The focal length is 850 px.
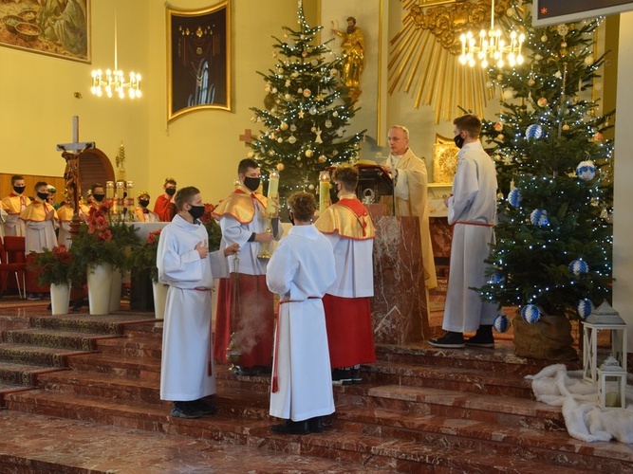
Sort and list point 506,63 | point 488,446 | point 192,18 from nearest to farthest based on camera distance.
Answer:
1. point 488,446
2. point 506,63
3. point 192,18

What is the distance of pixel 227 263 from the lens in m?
6.61

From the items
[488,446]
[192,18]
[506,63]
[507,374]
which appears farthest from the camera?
[192,18]

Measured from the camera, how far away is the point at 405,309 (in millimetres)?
7382

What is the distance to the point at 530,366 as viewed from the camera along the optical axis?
6506mm

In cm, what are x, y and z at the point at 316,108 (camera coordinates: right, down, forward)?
(0, -200, 1319)

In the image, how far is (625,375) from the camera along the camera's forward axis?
5427 millimetres

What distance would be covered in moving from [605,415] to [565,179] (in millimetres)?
2018

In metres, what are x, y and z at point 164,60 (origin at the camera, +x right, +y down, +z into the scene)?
(-3.35, -3.90, 18.63)

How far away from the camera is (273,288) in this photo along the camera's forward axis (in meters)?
5.73

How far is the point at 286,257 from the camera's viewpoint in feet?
18.5

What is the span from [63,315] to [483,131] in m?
5.34

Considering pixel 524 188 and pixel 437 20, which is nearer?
pixel 524 188

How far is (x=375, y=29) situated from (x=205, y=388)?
952 cm

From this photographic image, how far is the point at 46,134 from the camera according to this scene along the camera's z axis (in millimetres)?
16706

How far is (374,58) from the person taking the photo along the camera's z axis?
14548 mm

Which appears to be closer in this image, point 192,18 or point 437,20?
point 437,20

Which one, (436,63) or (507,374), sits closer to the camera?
(507,374)

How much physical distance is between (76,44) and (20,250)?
235 inches

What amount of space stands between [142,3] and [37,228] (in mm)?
7787

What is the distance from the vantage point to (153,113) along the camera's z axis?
18970 mm

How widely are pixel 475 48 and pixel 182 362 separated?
270 inches

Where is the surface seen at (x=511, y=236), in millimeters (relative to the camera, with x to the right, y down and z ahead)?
(1573, -4, 6857)
